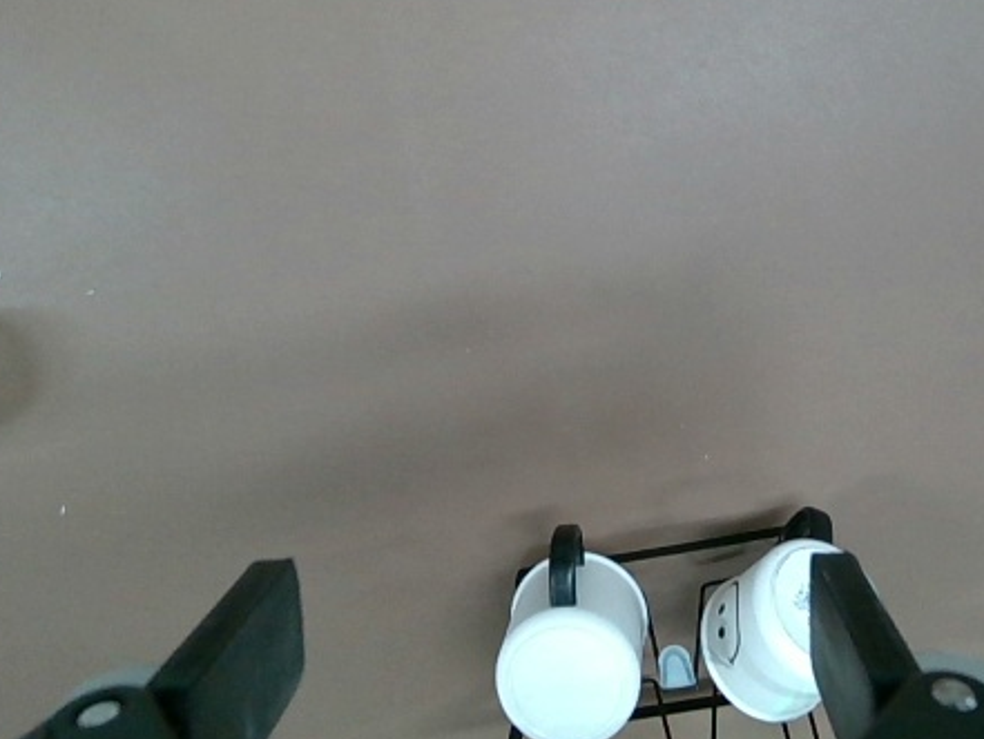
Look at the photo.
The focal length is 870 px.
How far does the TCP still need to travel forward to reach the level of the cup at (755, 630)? 33.4 cm
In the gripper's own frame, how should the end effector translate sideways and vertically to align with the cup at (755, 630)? 9.9 cm right, 20.7 cm down
